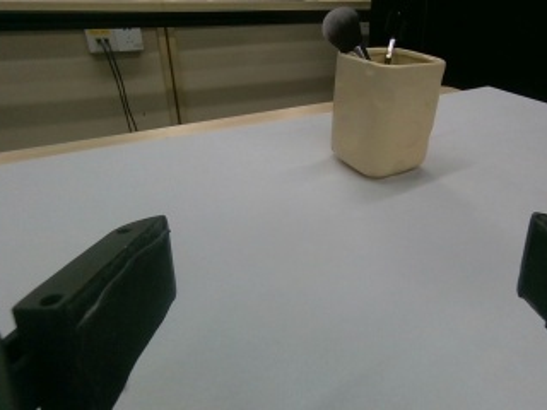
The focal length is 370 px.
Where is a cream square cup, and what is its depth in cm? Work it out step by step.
Pixel: (385, 93)
Edge pixels: (368, 174), (390, 65)
Size in pixels = √((390 − 368)² + (174 − 65)²) = 111 px
True size ≈ 10.1 cm
Depth = focal length × true size ÷ size in pixels = 370 × 10.1 ÷ 111 = 33.7 cm
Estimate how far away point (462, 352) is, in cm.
20.3
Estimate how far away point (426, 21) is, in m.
1.30
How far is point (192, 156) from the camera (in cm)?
39.3
